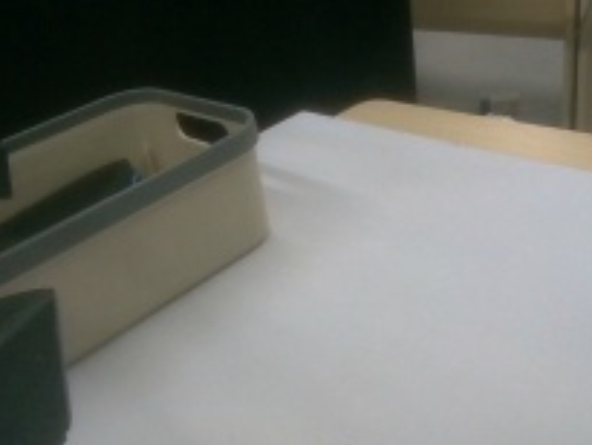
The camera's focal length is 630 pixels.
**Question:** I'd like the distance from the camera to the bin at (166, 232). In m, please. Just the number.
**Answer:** 0.395

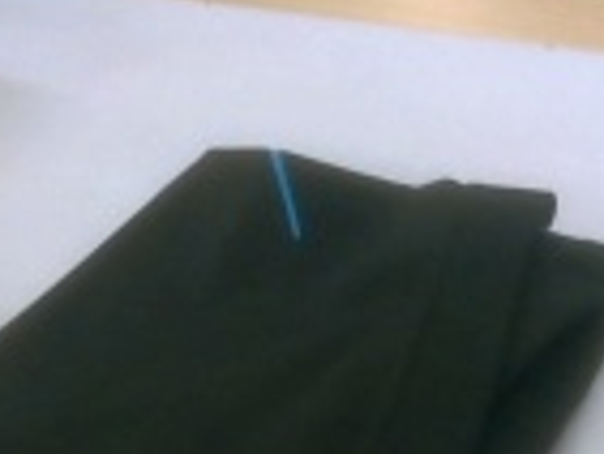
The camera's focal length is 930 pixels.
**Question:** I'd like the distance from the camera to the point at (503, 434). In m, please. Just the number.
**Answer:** 0.235

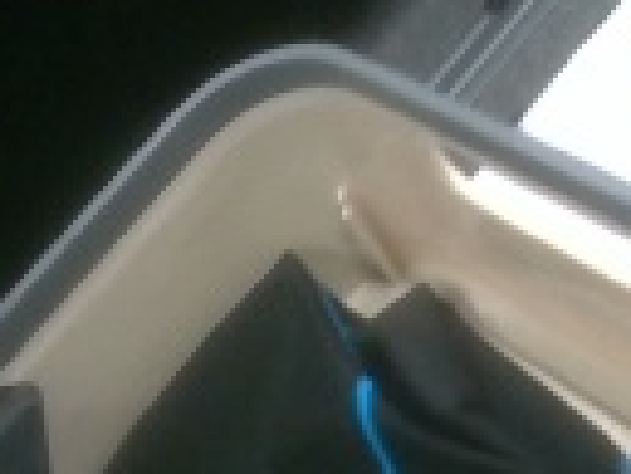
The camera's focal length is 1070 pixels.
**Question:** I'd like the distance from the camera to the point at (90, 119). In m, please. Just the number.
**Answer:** 1.123

